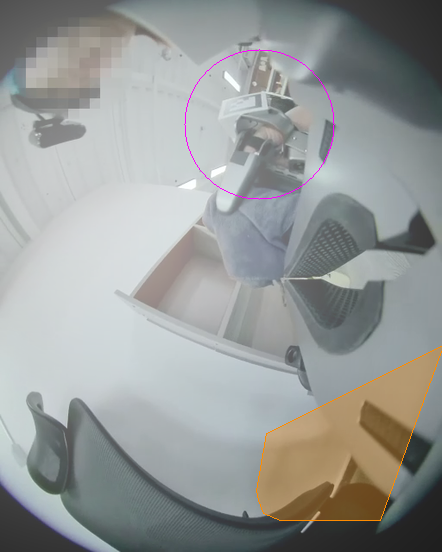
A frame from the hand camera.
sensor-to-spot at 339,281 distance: 0.32 metres
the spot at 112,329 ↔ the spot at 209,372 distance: 0.32 metres
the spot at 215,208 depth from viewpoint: 0.15 metres
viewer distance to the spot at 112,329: 0.32 metres
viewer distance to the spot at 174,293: 0.42 metres
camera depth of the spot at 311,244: 0.07 metres
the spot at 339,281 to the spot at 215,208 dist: 0.42 metres
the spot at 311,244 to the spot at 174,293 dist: 0.42 metres
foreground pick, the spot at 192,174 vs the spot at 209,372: The spot at 209,372
